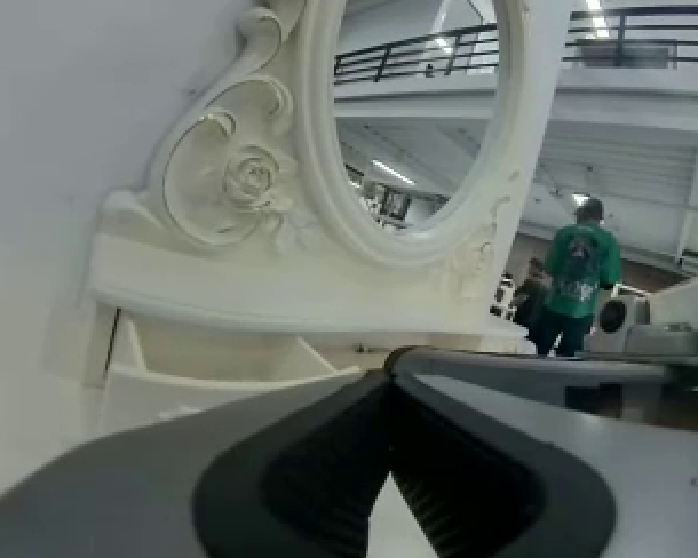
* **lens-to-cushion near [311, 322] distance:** Not found.
